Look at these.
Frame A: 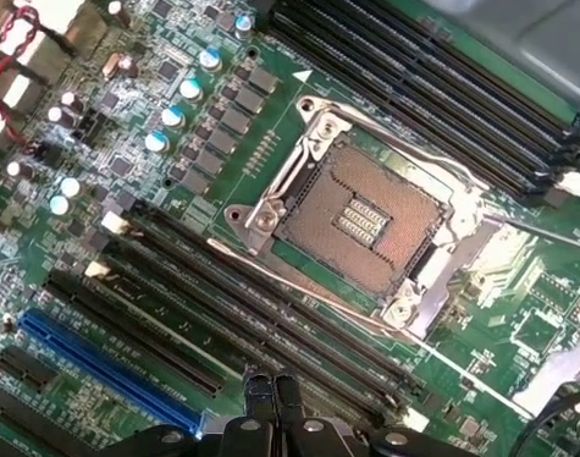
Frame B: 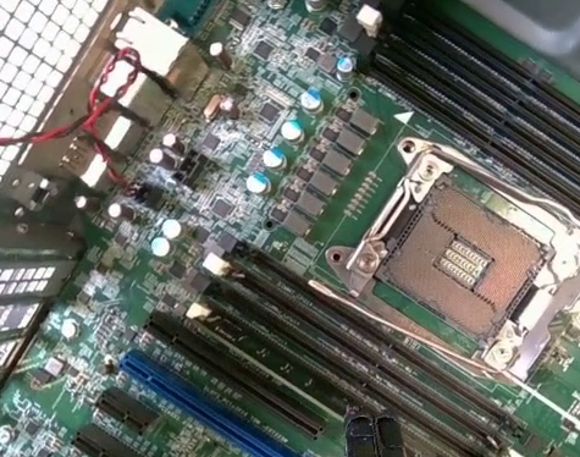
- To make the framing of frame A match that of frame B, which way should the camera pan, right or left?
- Left
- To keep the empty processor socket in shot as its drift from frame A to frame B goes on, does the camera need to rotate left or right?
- Right
